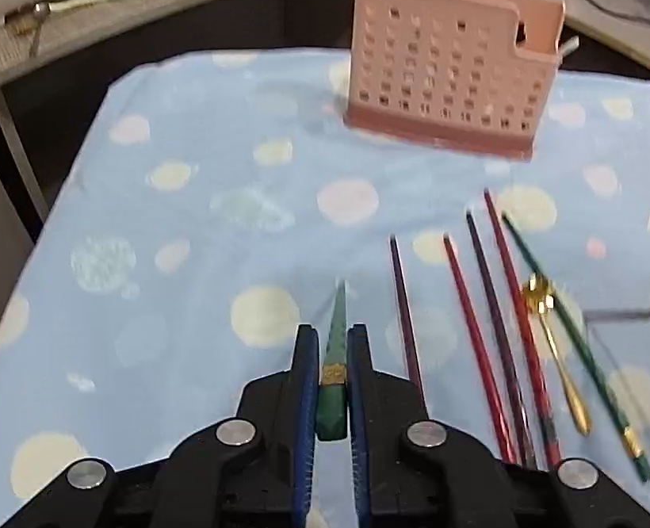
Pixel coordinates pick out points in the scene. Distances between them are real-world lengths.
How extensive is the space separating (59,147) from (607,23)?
2.960 ft

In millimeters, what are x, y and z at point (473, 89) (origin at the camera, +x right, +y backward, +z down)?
(131, -394, -150)

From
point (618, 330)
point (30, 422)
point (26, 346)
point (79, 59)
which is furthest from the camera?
point (79, 59)

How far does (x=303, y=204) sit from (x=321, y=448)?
7.50 inches

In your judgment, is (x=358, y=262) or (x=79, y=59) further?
(x=79, y=59)

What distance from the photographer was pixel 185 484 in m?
0.062

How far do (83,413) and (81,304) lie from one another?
0.083 metres

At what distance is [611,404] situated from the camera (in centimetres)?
27.8

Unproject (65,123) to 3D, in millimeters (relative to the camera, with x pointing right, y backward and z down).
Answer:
(-363, -589, -187)

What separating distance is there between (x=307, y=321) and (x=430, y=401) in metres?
0.095

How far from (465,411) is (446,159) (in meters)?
0.232

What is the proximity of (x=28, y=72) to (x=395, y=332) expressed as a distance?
1.747 feet

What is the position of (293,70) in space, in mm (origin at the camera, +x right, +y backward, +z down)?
(-34, -494, -207)

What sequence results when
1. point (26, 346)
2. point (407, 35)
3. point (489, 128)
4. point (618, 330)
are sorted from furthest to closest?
point (489, 128), point (407, 35), point (618, 330), point (26, 346)

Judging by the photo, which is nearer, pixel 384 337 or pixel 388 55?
pixel 384 337

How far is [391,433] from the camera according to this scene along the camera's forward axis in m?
0.077

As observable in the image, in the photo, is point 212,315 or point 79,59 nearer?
point 212,315

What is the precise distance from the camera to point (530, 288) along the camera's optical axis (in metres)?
0.327

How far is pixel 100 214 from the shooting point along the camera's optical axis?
36.6cm

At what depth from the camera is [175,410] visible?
0.277 m

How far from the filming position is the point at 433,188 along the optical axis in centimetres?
40.0

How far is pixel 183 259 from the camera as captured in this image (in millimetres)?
345

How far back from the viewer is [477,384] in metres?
0.293
